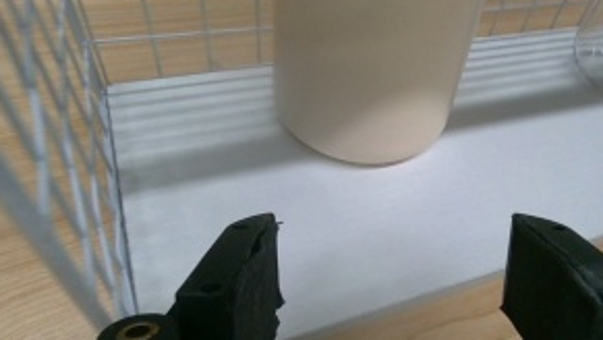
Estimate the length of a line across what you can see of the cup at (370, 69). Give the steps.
True span ≈ 7.9 cm
Opposite edges: (274, 69), (463, 69)
Apparent span = 463 − 274 = 189 px
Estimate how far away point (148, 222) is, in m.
0.174
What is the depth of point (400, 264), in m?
0.176
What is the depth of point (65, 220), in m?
0.186
